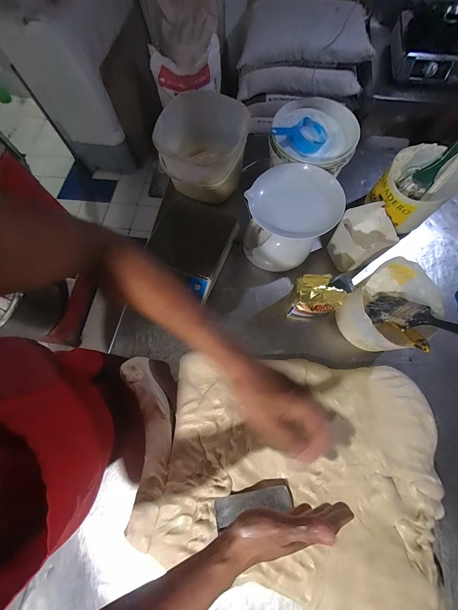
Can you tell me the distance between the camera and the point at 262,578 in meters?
0.44

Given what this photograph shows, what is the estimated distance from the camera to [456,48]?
3.782 ft

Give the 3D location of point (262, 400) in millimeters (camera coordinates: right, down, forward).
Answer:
(39, 112, 288)

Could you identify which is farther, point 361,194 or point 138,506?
point 361,194

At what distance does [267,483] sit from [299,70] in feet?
6.25

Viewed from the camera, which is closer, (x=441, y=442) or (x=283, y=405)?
(x=283, y=405)

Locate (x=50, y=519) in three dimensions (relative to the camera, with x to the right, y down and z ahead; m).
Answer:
(-0.146, 0.176, 0.202)

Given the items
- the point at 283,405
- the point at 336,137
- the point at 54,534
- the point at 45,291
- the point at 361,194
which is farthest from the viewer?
the point at 45,291

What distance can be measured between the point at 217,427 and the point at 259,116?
1.82 meters

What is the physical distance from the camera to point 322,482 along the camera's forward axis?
485 millimetres

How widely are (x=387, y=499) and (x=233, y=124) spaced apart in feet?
3.10

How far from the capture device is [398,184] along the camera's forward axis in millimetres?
649

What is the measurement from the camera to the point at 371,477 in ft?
1.57

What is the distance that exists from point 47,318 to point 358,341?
4.167 ft

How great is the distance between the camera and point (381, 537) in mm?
448

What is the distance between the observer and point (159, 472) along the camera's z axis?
1.642 feet

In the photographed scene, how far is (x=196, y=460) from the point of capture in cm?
50.2

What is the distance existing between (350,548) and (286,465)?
6.46 inches

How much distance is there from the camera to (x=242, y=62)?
4.365ft

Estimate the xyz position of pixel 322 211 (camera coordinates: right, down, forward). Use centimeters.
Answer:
(18.8, -18.8, 49.4)

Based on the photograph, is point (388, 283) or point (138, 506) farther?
point (388, 283)

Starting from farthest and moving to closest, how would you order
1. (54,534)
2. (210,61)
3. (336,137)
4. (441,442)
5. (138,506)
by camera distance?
(210,61), (336,137), (441,442), (138,506), (54,534)

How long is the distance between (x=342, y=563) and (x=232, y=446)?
0.27 meters
